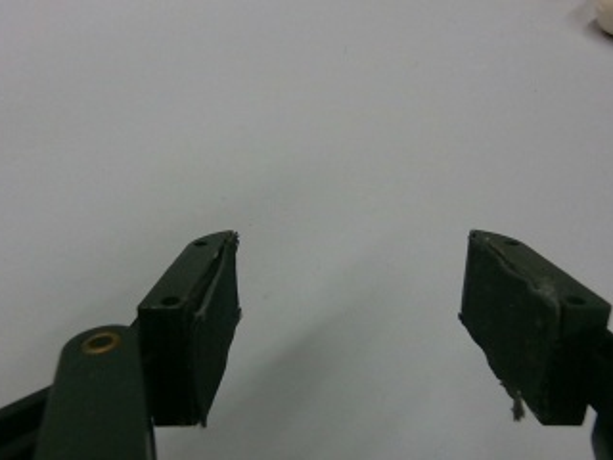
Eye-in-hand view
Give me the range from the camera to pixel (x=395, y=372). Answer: Roughly 142 millimeters.
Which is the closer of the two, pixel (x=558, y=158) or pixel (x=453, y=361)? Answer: Pixel (x=453, y=361), it seems.
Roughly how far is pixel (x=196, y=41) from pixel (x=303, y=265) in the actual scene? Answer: Close to 153 millimeters.
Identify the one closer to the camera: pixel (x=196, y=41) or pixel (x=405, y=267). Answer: Pixel (x=405, y=267) is nearer.
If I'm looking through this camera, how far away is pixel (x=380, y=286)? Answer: I'd say 161 millimeters.
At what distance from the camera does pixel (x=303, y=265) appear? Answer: Roughly 163 millimeters.
